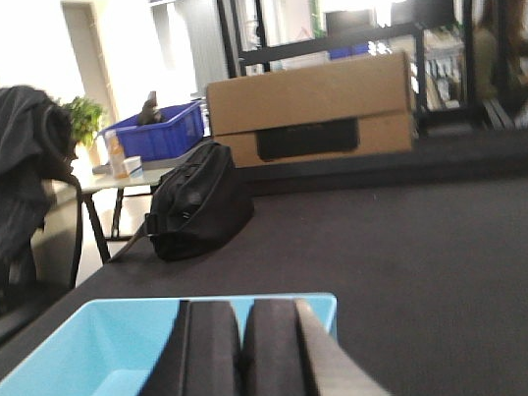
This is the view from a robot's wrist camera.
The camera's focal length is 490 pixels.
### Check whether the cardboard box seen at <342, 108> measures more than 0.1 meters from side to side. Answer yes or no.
yes

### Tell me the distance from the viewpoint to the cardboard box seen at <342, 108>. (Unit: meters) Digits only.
1.113

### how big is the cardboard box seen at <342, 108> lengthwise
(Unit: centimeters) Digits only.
46.5

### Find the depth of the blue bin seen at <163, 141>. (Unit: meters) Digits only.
1.907

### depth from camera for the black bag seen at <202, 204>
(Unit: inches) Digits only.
36.1

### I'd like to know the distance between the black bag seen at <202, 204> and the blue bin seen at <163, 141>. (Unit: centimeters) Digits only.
104.3

